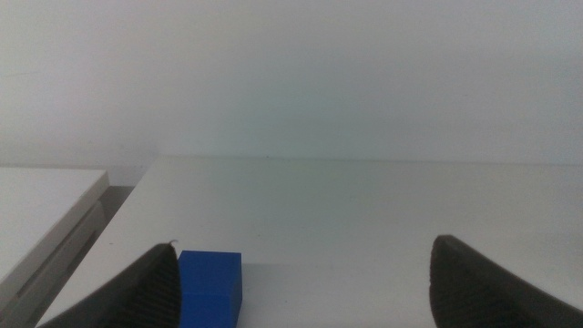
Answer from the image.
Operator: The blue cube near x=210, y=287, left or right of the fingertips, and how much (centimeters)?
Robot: 6.4 to the left
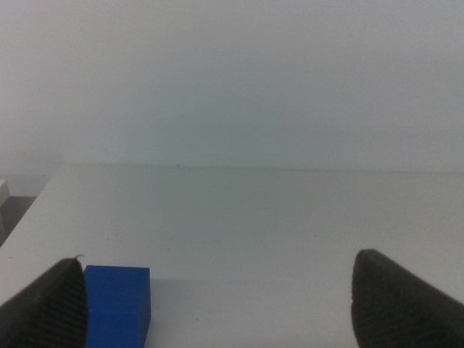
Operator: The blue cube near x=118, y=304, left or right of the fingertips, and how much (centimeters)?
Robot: 6.4 to the left
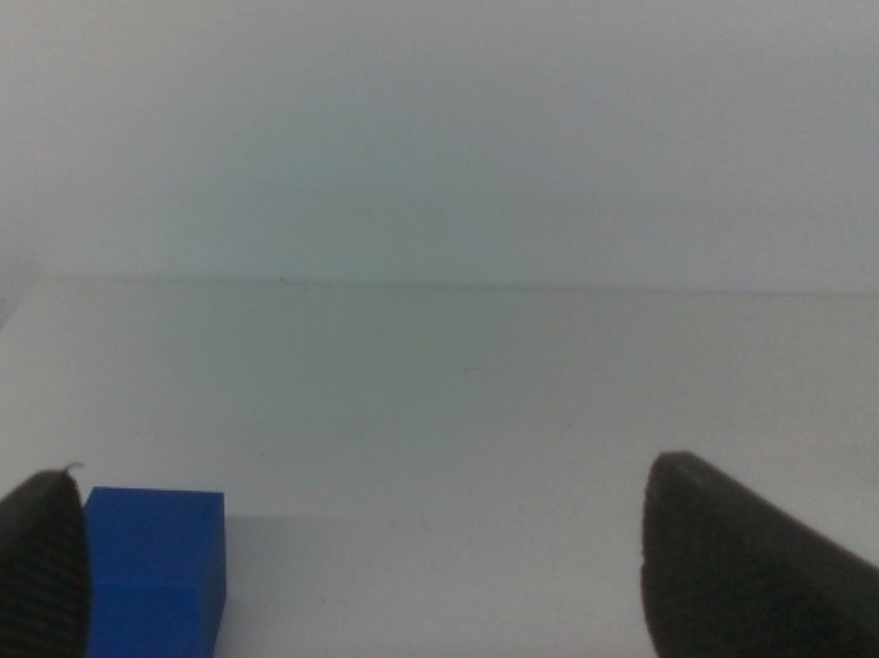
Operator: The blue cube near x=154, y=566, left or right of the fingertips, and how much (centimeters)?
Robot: 6.5 to the left
